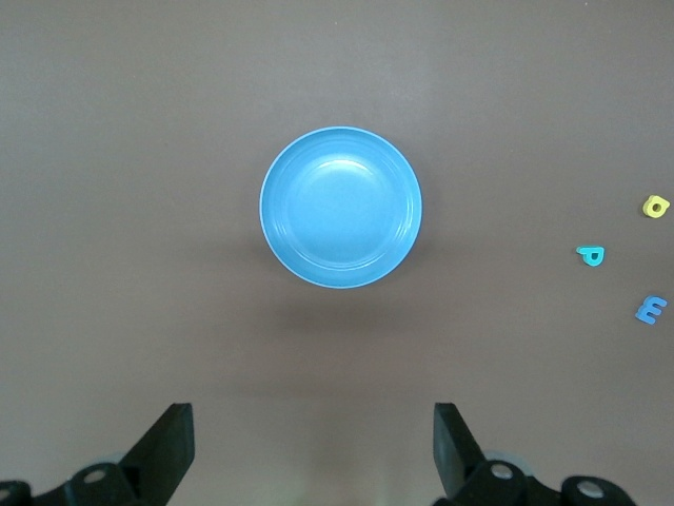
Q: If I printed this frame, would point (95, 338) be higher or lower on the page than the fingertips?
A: higher
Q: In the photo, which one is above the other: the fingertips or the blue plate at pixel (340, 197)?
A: the blue plate at pixel (340, 197)
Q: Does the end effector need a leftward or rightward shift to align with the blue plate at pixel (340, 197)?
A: right
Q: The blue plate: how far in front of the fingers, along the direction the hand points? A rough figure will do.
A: 36 cm
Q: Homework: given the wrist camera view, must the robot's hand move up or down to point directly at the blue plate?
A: up
